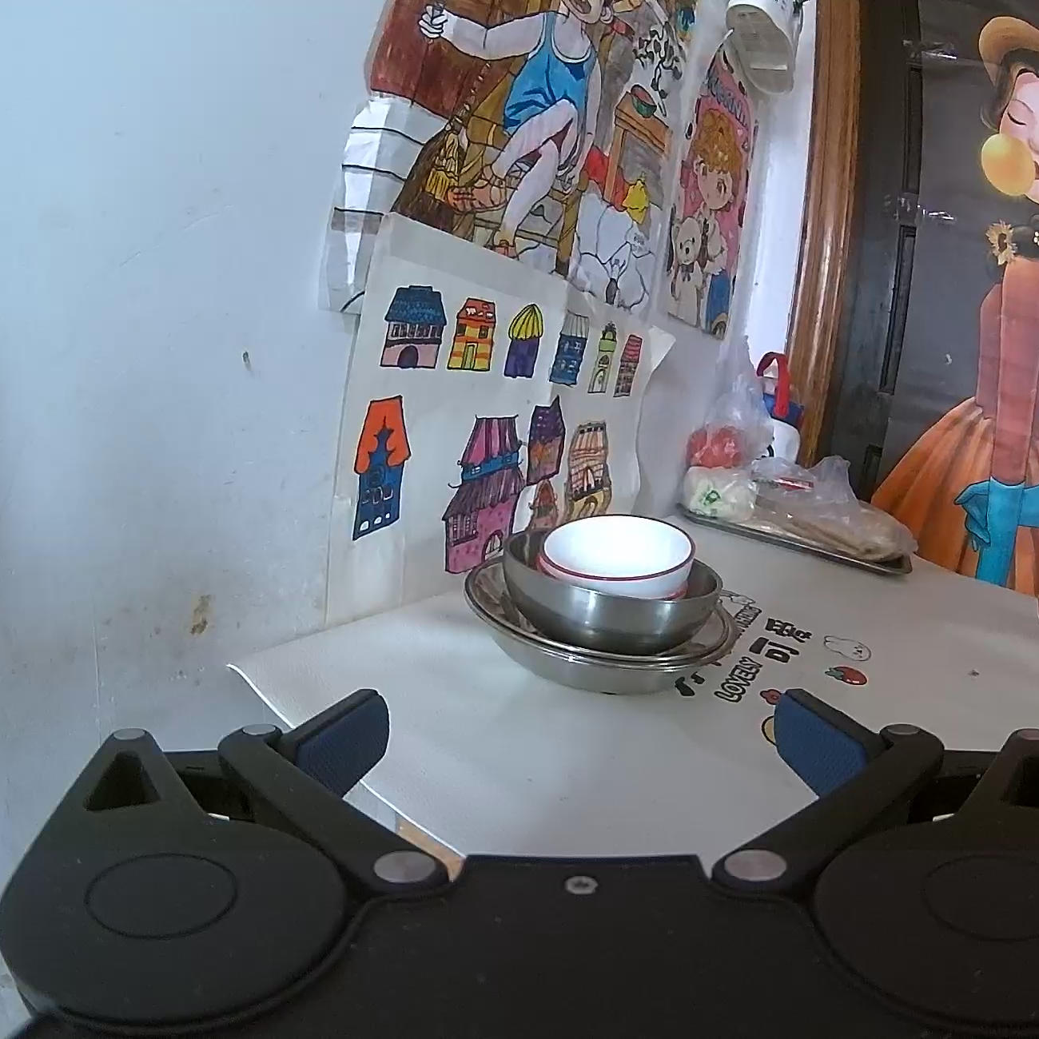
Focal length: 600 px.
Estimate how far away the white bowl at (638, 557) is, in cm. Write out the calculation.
True span ≈ 8.7 cm
Edges: (543, 542), (690, 565)
Span in pixels = √((690 − 543)² + (565 − 542)²) = 149 px
Depth = focal length × true span / span in pixels = 600 × 8.7 / 149 = 35.0 cm
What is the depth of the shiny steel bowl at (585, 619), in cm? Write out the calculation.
True span ≈ 11.3 cm
Edges: (504, 579), (709, 616)
Span in pixels = √((709 − 504)² + (616 − 579)²) = 208 px
Depth = focal length × true span / span in pixels = 600 × 11.3 / 208 = 32.6 cm
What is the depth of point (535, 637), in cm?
29.7
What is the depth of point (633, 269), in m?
0.511
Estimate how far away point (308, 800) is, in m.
0.071
